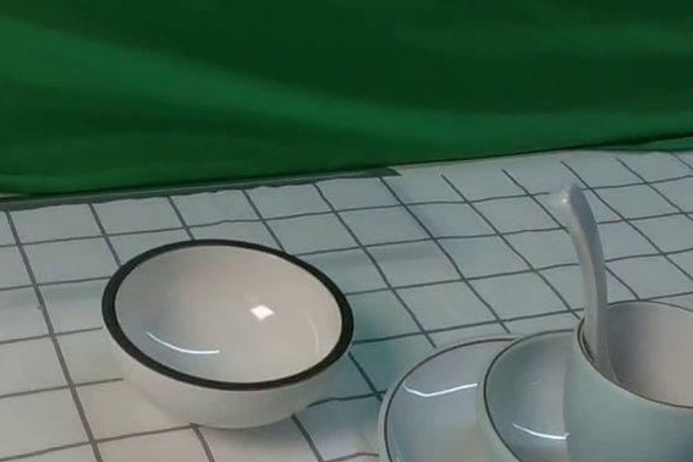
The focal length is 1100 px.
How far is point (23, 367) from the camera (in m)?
0.525
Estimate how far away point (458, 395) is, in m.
0.533
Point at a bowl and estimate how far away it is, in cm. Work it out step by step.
Position in the image: (224, 314)
Edges: (108, 333), (352, 333)
Apparent span = 352 - 108 = 244 px
Real span ≈ 10.8 cm
Depth = focal length · real span / apparent span = 1100 · 10.8 / 244 = 48.7 cm
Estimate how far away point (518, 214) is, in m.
0.703
